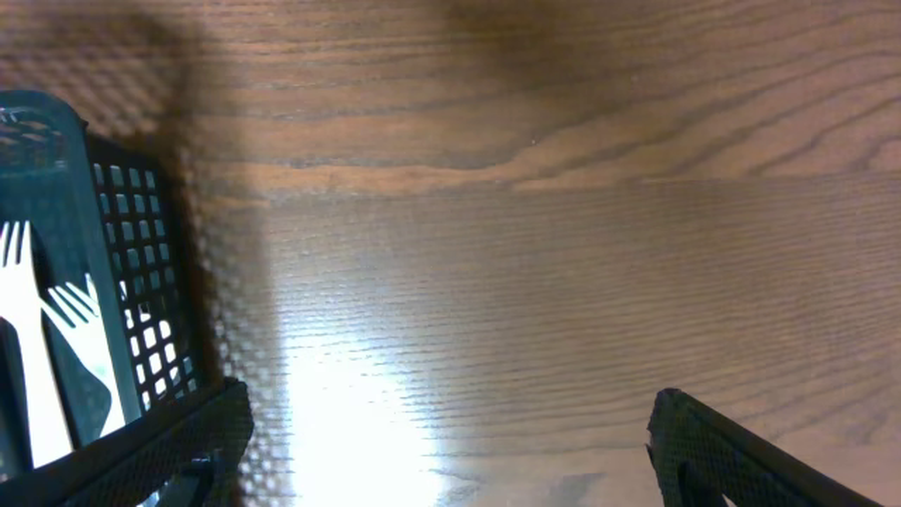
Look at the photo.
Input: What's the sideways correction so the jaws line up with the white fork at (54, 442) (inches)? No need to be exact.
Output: left 9 in
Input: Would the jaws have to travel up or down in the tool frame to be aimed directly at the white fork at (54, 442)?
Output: down
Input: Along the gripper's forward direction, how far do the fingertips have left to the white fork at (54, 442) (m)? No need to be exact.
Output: around 0.11 m
